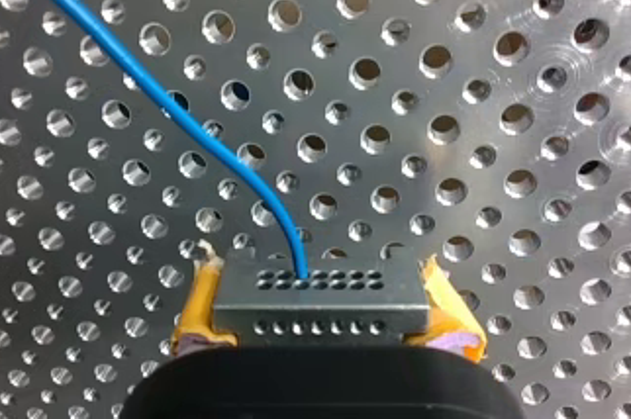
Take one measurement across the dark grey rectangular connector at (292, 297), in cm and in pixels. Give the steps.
Physical size ≈ 4.1 cm
Edge pixels: (216, 297), (426, 297)
Apparent size = 426 - 216 = 210 px
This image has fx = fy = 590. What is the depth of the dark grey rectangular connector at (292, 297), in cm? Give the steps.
Distance = focal length · physical size / apparent size = 590 · 4.1 / 210 = 11.5 cm
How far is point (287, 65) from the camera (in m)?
0.174
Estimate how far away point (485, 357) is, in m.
0.205
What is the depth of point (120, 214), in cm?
20.4
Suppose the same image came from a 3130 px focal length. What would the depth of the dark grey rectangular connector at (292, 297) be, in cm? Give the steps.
Distance = focal length · physical size / apparent size = 3130 · 4.1 / 210 = 61.1 cm
